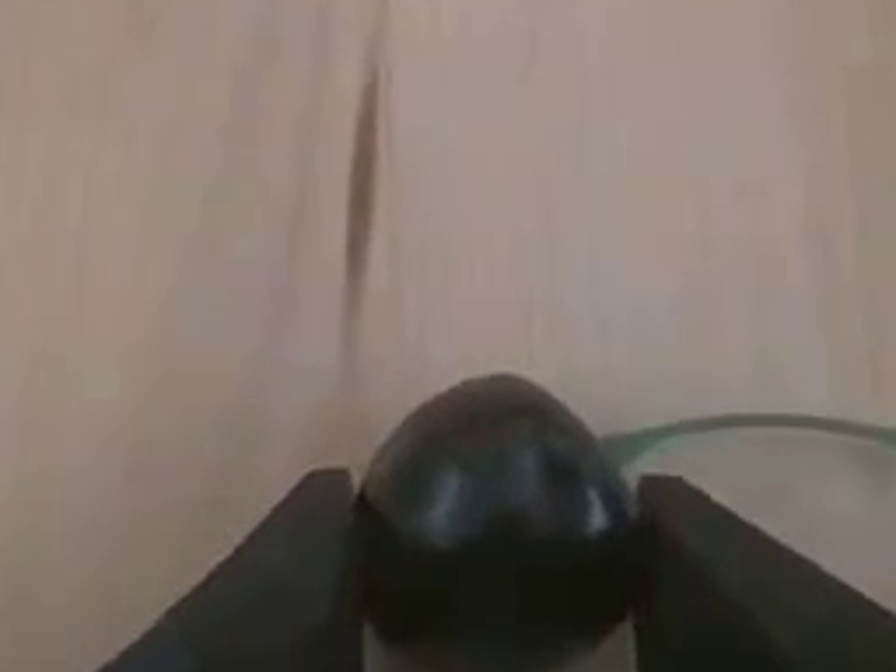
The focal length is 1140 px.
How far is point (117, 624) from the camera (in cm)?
10.0
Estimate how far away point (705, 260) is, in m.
0.103
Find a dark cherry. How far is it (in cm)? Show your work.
Pixel: (495, 516)
Edges: (358, 525), (635, 525)
Apparent span = 635 − 358 = 277 px
Actual span ≈ 2.3 cm
Depth = focal length × actual span / apparent span = 1140 × 2.3 / 277 = 9.5 cm
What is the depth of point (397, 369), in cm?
10.4
